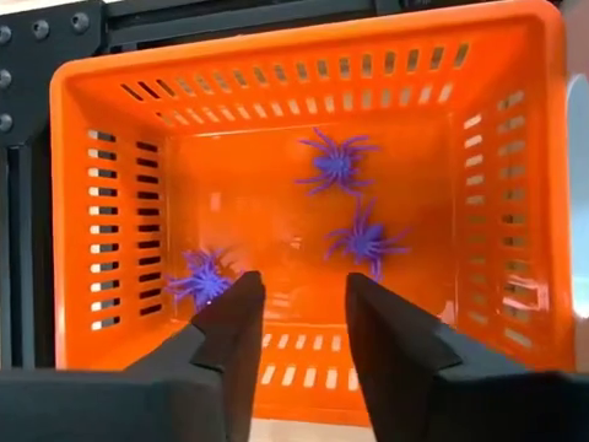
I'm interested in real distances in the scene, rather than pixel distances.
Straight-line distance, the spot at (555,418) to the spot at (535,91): 87mm.
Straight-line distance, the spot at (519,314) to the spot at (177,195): 131mm.
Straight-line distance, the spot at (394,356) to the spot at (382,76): 86mm.
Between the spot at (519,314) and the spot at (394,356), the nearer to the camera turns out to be the spot at (394,356).
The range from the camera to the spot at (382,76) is 124mm.
